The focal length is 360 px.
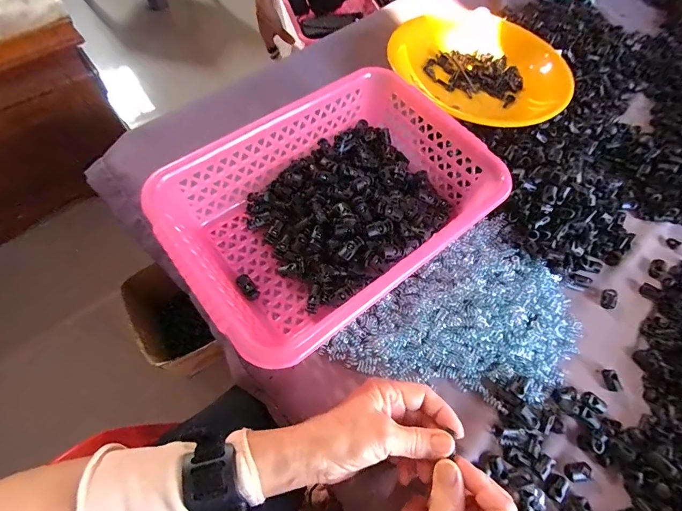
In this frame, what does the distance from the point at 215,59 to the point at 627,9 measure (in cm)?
139.4

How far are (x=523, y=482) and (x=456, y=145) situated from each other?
1.055 feet

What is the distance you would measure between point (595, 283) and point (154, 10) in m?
1.600

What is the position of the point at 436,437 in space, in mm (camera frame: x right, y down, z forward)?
(72, 137, 270)

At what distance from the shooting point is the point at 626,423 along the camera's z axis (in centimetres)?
33.1

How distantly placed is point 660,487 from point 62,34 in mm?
1029

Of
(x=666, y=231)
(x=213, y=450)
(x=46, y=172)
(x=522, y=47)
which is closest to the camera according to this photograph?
(x=213, y=450)

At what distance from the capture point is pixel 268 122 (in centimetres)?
36.5

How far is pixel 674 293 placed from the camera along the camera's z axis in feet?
1.254

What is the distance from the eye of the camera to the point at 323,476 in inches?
10.24

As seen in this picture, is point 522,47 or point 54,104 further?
point 54,104

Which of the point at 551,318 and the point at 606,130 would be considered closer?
the point at 551,318

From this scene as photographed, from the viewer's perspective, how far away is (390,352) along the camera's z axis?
33.9cm

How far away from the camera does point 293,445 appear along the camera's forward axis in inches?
10.06

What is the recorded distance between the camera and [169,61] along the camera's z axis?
143.3 cm

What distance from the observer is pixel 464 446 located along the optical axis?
308mm

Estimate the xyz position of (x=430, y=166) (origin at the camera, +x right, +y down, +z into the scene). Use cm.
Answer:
(10.5, -10.4, 42.0)

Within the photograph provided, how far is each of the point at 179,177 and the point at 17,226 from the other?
83.6 centimetres

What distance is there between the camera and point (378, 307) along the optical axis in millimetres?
353

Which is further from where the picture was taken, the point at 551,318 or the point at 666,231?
the point at 666,231

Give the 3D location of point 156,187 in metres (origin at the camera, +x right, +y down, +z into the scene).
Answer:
(-0.167, -0.062, 0.325)

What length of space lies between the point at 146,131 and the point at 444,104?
0.382 m

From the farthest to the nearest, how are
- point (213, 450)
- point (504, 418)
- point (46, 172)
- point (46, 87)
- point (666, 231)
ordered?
1. point (46, 172)
2. point (46, 87)
3. point (666, 231)
4. point (504, 418)
5. point (213, 450)
